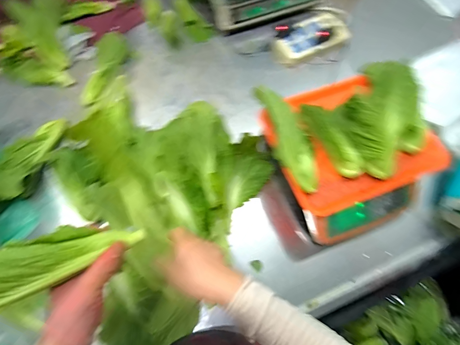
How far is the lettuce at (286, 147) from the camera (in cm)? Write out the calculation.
Edge pixels: (272, 90), (307, 192)
Actual size ≈ 18.9 cm
Size in pixels = √((307 − 272)² + (192 − 90)²) = 108 px
Focal length ≈ 280 px
Distance from the camera = focal length × actual size ÷ size in pixels = 280 × 18.9 ÷ 108 = 49.0 cm
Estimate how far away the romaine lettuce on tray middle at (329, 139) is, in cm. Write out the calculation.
Edge pixels: (307, 104), (355, 177)
Actual size ≈ 15.9 cm
Size in pixels = √((355 − 307)² + (177 − 104)²) = 87 px
Distance from the camera = focal length × actual size ÷ size in pixels = 280 × 15.9 ÷ 87 = 51.2 cm
